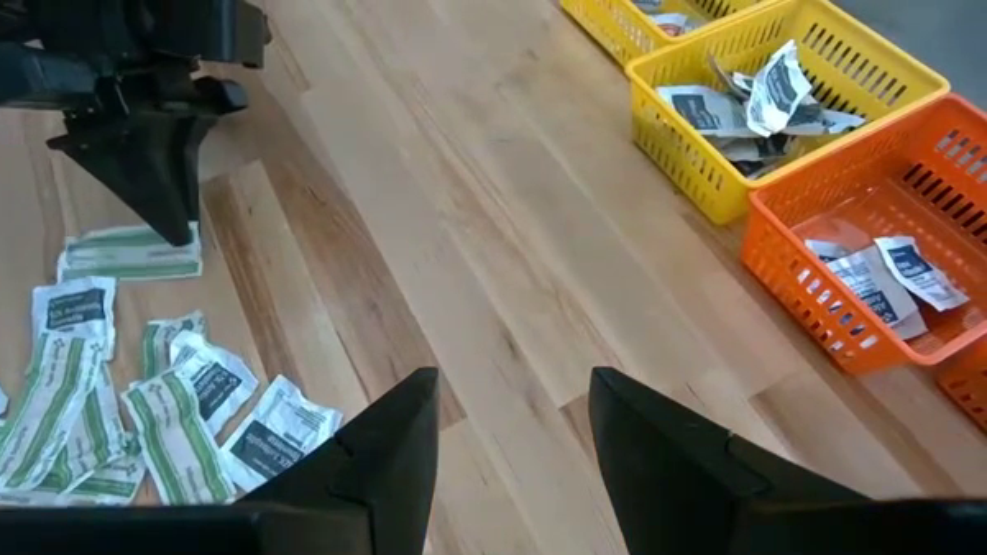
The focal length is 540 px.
the orange tray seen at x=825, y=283 horizontal side vs hand = Right.
the orange tray axial distance ahead of gripper = 15 centimeters.
